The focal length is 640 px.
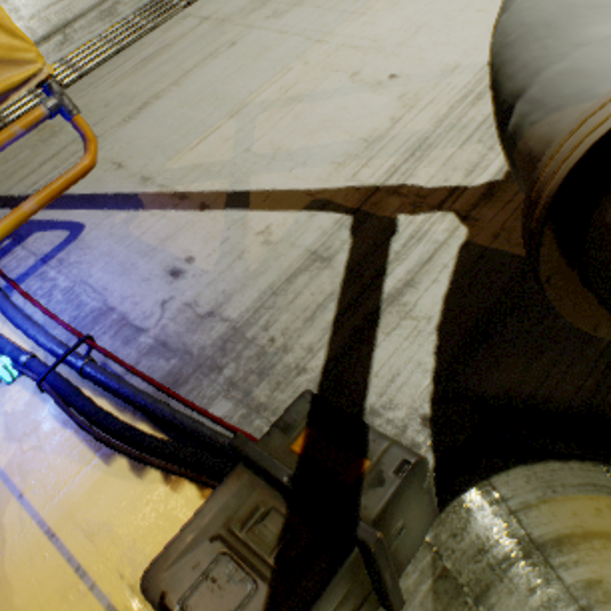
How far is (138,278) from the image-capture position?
124 inches

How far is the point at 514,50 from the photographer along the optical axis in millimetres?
1888

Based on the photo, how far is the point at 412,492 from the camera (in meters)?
2.02

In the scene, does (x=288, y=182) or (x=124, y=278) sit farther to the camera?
(x=288, y=182)

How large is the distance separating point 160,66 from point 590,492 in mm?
3936

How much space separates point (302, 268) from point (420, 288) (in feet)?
1.76

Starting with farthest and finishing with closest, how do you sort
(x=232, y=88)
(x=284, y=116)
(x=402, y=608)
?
(x=232, y=88) > (x=284, y=116) > (x=402, y=608)

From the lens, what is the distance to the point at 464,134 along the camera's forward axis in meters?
3.50

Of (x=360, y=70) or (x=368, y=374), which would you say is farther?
(x=360, y=70)

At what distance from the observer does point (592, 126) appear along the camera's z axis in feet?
4.46

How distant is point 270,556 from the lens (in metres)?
1.86

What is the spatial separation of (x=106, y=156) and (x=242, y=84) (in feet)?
3.50

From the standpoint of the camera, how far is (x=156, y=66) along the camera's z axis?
15.2 feet

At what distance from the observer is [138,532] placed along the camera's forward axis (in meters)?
2.33

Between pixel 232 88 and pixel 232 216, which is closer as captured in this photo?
pixel 232 216

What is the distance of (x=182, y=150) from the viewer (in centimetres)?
384

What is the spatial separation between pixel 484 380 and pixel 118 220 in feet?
6.89

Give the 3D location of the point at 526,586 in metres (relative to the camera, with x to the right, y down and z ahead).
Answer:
(0.70, 0.90, 2.40)

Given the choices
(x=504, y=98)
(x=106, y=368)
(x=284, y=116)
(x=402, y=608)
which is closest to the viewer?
(x=504, y=98)

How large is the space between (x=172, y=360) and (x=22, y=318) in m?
0.83

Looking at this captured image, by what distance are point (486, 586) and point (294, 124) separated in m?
2.57

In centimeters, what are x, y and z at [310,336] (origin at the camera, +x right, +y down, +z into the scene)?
(0, 12, 278)

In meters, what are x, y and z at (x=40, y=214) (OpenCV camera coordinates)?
(-1.61, -0.55, 3.65)
